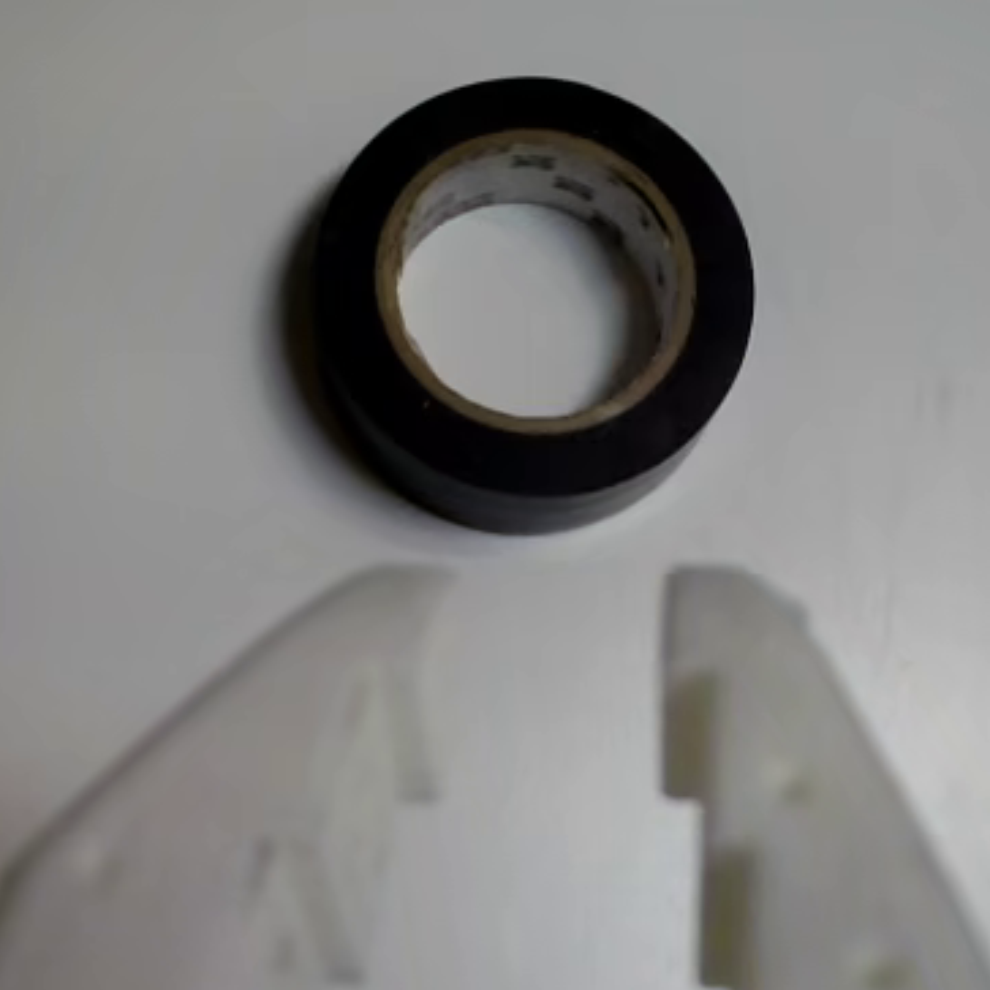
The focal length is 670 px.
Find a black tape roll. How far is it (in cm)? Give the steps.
Position in the image: (564, 145)
Edges: (343, 182), (705, 423)
Span in pixels = sqrt((705 - 343)^2 + (423 - 182)^2) = 435 px
Physical span ≈ 7.3 cm
Distance = focal length * physical span / span in pixels = 670 * 7.3 / 435 = 11.2 cm
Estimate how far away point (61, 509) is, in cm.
11.3
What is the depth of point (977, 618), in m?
0.122
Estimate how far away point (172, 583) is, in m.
0.113
